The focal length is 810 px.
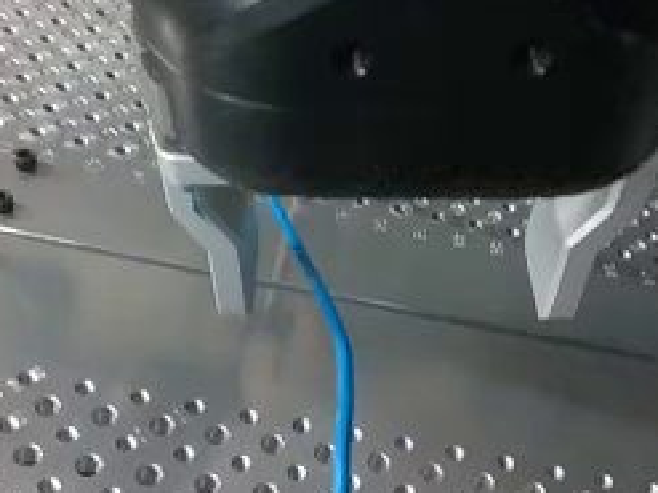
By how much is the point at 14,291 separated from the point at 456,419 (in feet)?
0.591

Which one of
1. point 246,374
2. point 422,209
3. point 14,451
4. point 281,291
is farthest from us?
point 422,209

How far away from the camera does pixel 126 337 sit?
31.2cm

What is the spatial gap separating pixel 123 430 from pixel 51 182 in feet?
0.446

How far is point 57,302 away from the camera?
0.317 metres

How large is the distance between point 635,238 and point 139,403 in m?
0.276

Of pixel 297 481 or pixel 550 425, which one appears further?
pixel 550 425

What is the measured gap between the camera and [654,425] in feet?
1.111

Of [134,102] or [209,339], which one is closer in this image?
[209,339]

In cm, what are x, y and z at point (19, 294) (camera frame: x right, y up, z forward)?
(-12.0, -1.9, 31.6)

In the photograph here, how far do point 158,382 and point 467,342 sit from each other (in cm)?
13.3

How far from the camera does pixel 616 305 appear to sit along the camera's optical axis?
1.278 ft

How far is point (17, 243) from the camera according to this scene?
33.5cm

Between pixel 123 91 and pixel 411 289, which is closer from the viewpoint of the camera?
pixel 411 289

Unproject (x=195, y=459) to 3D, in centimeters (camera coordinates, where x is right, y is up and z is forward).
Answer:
(-4.6, -7.4, 28.1)

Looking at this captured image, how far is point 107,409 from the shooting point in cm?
28.8

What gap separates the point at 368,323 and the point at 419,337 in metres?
0.023

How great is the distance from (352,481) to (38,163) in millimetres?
205

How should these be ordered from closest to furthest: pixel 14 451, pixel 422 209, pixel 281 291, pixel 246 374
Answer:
pixel 14 451
pixel 246 374
pixel 281 291
pixel 422 209

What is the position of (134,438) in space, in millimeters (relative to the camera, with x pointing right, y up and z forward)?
(-68, -67, 281)

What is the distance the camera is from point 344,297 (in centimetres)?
35.4

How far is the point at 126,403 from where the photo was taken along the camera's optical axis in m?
0.291

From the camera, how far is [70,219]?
35.1cm
